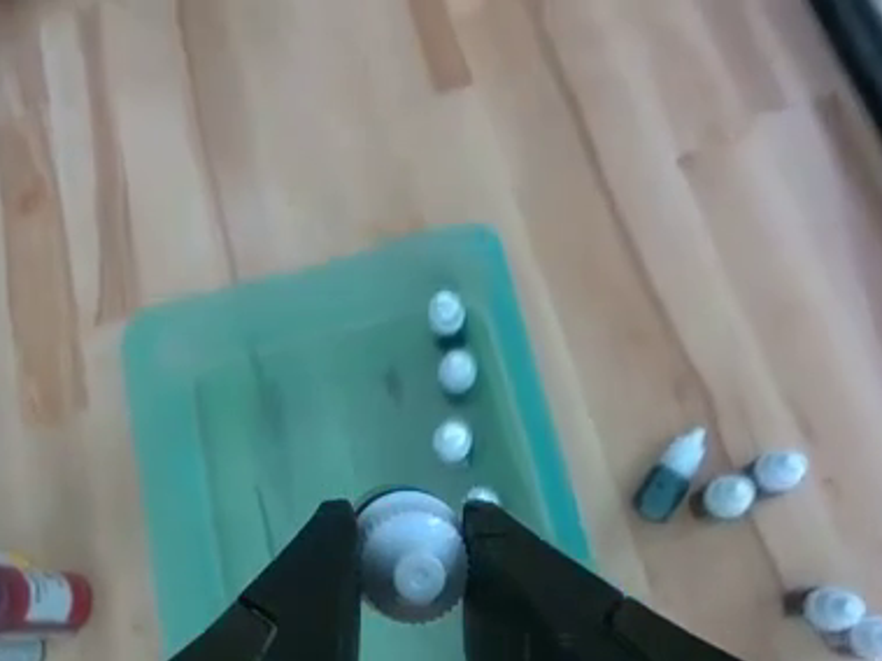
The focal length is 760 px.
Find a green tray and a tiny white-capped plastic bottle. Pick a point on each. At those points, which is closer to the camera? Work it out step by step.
Green tray: pixel (289, 403), depth ≈ 41.3 cm
Tiny white-capped plastic bottle: pixel (413, 555), depth ≈ 9.4 cm
Comparison: 9.4 < 41.3
Closer: tiny white-capped plastic bottle
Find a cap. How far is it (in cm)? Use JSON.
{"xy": [459, 364], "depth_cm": 36.0}
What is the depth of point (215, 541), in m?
0.401
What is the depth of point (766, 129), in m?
0.402
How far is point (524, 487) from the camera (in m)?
0.377
